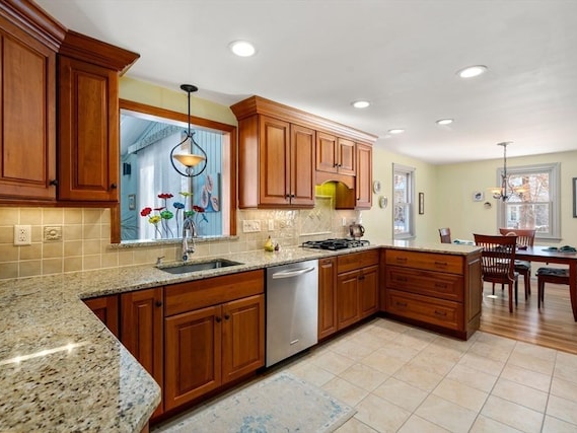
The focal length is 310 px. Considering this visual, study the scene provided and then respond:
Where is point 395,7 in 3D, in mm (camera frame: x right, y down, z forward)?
(545, -1056, 1542)

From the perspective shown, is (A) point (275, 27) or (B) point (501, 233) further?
(B) point (501, 233)

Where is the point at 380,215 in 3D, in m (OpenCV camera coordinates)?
(1.55, -0.02, 5.10)

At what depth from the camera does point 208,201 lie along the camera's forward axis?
443 cm

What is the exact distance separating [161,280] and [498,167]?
648 cm

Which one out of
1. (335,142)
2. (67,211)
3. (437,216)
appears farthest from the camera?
(437,216)

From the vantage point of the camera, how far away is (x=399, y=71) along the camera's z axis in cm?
226

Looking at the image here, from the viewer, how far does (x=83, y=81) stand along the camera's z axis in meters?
1.88

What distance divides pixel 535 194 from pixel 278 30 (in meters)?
6.00

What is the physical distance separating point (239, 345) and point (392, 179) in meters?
4.16

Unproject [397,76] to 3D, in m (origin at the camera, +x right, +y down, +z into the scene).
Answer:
(0.84, -1.08, 2.34)

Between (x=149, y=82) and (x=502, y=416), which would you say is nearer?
(x=502, y=416)

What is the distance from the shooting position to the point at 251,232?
10.3 ft

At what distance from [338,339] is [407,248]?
3.99ft

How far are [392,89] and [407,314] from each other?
235cm

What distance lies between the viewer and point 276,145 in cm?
298

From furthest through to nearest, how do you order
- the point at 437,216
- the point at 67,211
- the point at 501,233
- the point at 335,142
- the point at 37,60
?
the point at 437,216 → the point at 501,233 → the point at 335,142 → the point at 67,211 → the point at 37,60

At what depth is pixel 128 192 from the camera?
6312 millimetres

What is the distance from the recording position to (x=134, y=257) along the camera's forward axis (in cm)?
238

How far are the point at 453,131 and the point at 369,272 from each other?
7.14 ft

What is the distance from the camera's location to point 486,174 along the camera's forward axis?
6.09 metres

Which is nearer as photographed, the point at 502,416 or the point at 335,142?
the point at 502,416

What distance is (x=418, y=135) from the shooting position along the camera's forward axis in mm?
4149
